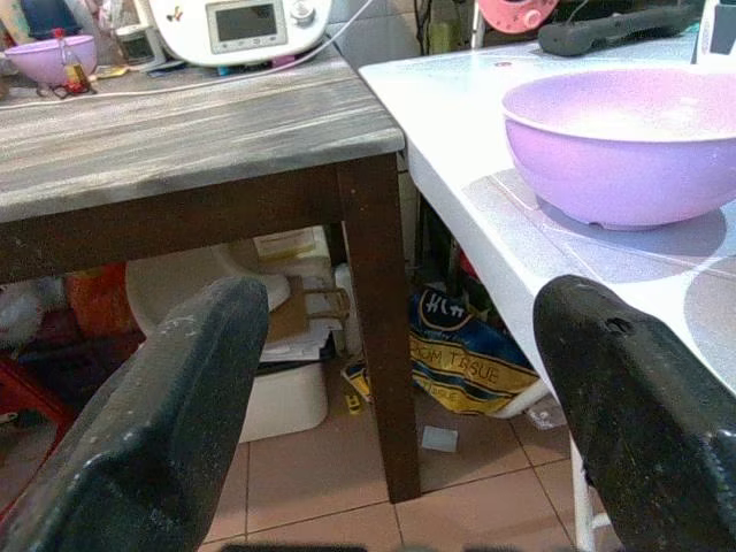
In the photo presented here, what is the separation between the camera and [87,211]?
423 mm

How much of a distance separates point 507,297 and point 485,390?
618 mm

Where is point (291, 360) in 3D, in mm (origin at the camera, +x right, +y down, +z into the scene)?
(-149, 158, 865)

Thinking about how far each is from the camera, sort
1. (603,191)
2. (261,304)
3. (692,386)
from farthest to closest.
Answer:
1. (603,191)
2. (261,304)
3. (692,386)

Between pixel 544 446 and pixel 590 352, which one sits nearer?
pixel 590 352

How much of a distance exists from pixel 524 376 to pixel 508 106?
60.9 cm

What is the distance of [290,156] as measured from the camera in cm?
41.5

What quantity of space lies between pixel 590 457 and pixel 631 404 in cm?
1.9

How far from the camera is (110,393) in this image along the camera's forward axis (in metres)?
0.062

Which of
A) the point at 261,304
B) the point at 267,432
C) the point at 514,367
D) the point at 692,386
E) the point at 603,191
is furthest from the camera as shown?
the point at 267,432

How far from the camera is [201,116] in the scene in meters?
0.541

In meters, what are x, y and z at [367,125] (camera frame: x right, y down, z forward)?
(-0.005, -0.143, 0.451)

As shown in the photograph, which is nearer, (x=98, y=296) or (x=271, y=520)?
(x=271, y=520)

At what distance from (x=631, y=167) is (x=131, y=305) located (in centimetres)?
93.1

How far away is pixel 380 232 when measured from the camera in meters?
0.499

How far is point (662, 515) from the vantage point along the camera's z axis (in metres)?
0.063

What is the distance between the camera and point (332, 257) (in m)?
1.051

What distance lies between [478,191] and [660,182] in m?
0.120

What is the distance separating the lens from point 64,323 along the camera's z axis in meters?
0.994

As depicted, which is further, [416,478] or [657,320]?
[416,478]

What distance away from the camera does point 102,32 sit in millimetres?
841

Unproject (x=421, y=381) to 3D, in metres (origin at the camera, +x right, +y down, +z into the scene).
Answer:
(0.095, 0.205, 0.901)

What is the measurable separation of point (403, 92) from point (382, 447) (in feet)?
1.789
